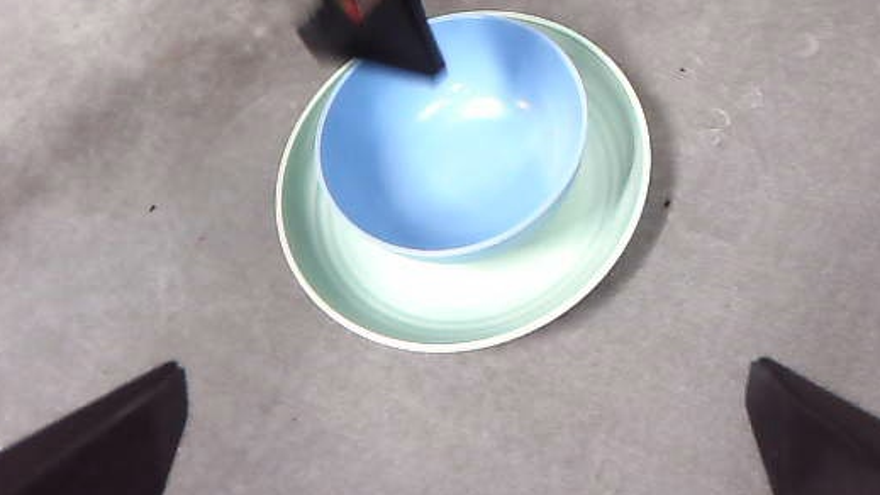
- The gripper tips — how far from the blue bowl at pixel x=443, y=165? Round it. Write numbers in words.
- twelve inches
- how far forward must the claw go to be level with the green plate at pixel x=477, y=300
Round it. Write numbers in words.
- nine inches
